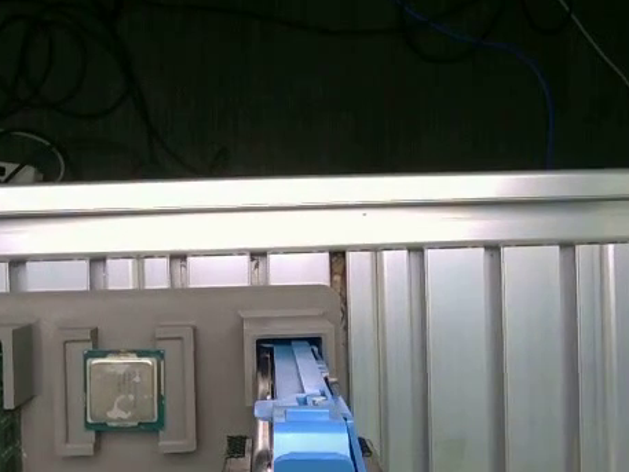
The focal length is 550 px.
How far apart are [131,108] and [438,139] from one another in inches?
24.56

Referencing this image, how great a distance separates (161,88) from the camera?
106.7 centimetres

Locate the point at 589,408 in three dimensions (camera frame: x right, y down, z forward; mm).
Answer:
(141, 89, 287)

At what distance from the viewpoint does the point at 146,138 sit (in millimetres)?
1063

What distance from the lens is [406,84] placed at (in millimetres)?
1133

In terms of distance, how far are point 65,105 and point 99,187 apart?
0.908 meters

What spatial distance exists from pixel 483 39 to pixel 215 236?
41.51 inches

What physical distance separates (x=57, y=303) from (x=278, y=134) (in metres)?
0.880

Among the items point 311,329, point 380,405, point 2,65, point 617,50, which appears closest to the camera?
point 311,329

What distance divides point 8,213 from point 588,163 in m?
1.188

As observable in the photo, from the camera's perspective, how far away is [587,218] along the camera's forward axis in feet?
0.951

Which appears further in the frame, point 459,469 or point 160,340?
point 459,469

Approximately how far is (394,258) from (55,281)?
16.7 cm

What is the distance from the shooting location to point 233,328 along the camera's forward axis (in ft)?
0.847

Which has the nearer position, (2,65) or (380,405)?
(380,405)

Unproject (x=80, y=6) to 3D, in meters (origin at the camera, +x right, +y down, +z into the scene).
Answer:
(-0.463, -0.456, 1.050)

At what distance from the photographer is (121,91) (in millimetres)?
1058

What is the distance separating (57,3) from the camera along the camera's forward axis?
1046mm

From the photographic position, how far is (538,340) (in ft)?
0.934

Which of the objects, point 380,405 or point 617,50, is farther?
point 617,50

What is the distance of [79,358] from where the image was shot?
24.2 cm

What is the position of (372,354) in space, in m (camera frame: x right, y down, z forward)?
(0.029, 0.059, 0.274)

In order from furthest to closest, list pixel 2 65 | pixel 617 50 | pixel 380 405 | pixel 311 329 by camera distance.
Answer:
pixel 617 50 → pixel 2 65 → pixel 380 405 → pixel 311 329
